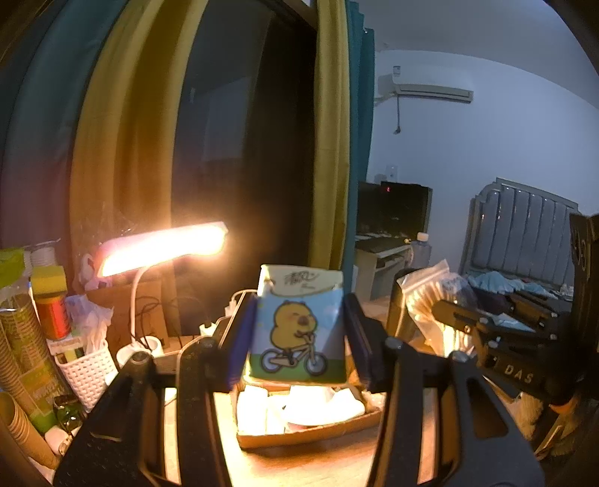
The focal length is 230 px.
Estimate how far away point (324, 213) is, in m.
0.991
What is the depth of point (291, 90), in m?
1.038
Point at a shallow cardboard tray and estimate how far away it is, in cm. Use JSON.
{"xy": [307, 431], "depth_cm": 20.5}
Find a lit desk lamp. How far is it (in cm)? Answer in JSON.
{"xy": [161, 247], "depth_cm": 17.7}
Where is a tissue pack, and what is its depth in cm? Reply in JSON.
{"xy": [300, 326], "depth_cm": 10.2}
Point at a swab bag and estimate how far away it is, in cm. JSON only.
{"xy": [431, 296], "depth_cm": 15.7}
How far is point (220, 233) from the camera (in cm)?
25.4
